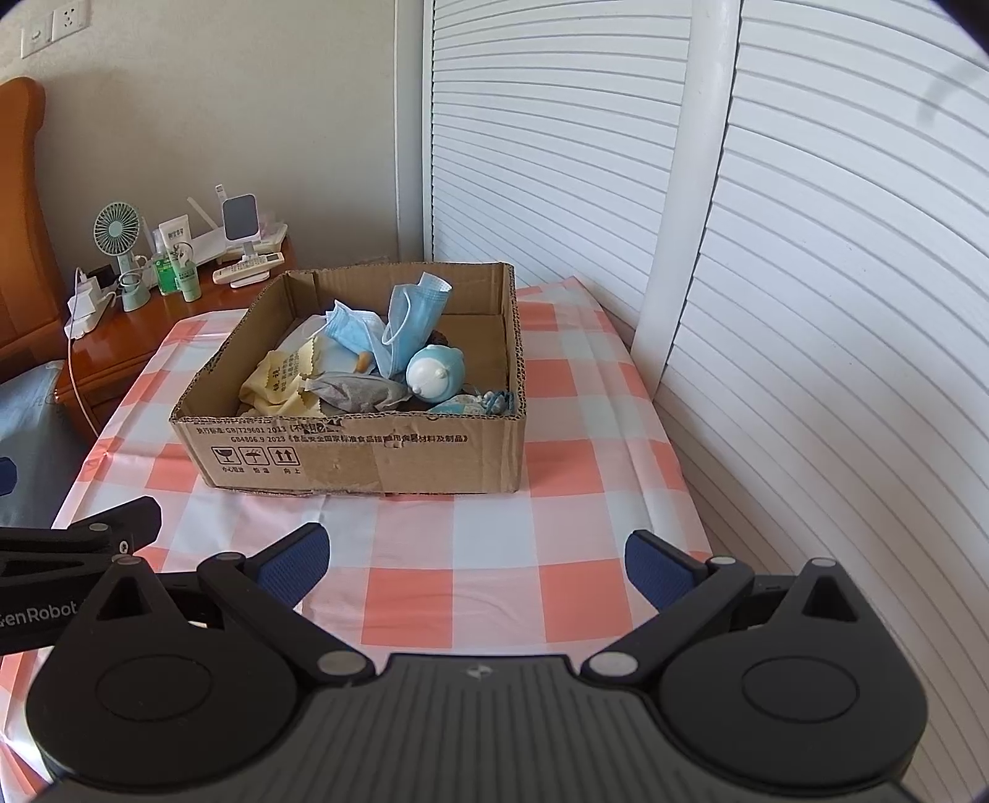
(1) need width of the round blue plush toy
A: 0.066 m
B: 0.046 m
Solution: B
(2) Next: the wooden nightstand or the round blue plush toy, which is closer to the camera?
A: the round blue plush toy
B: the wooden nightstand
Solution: A
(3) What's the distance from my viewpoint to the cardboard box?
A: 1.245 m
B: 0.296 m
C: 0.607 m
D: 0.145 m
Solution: B
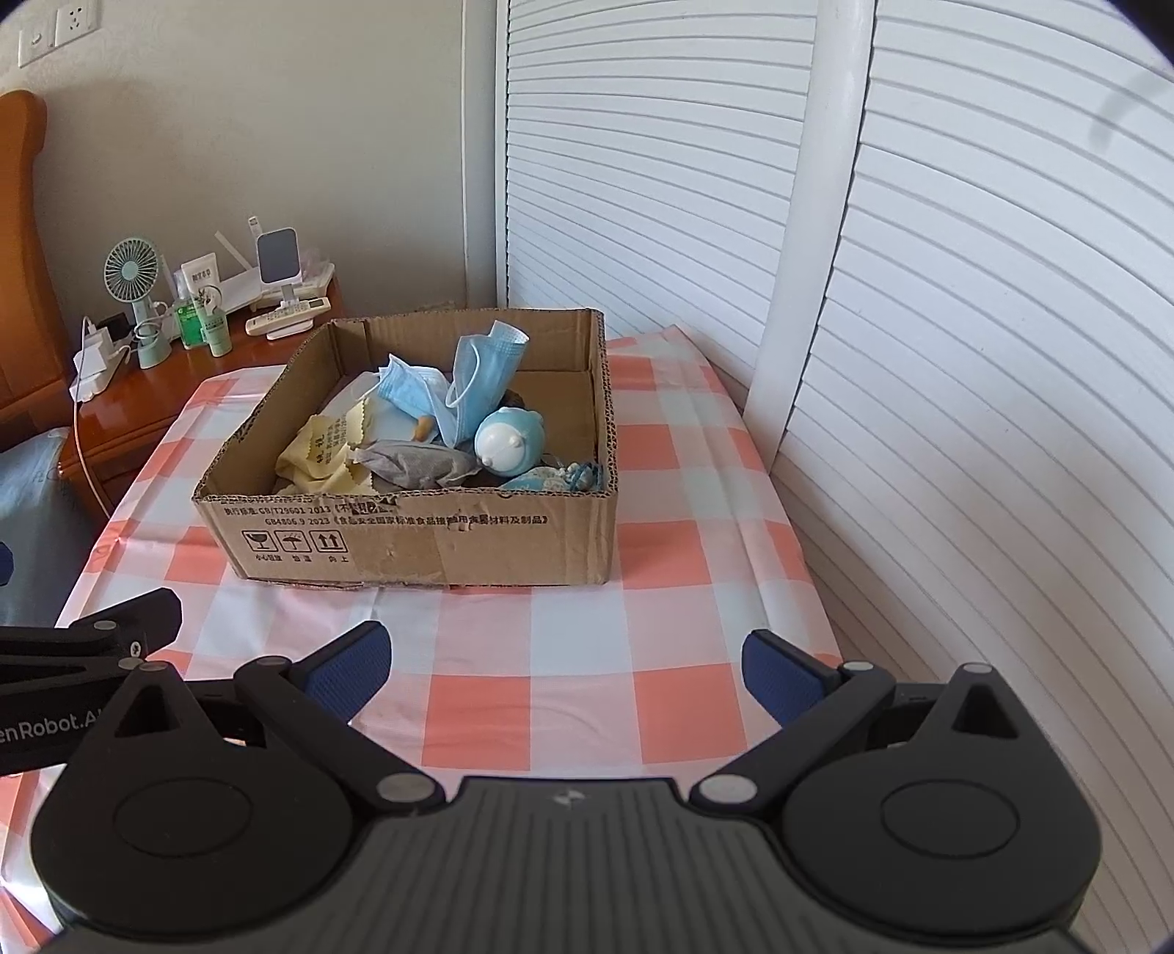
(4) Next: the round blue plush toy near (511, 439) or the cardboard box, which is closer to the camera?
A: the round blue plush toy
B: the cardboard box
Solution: B
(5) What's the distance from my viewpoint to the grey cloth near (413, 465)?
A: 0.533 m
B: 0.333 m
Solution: B
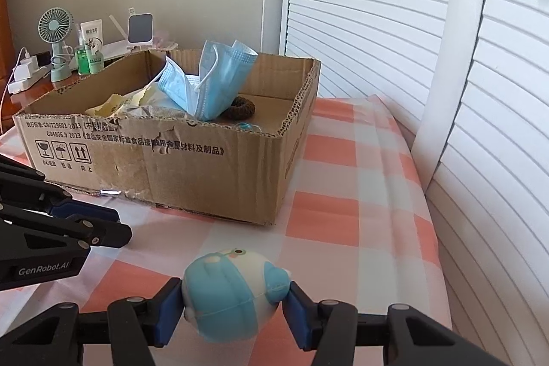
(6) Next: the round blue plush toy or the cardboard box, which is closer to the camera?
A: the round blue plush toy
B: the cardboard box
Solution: A
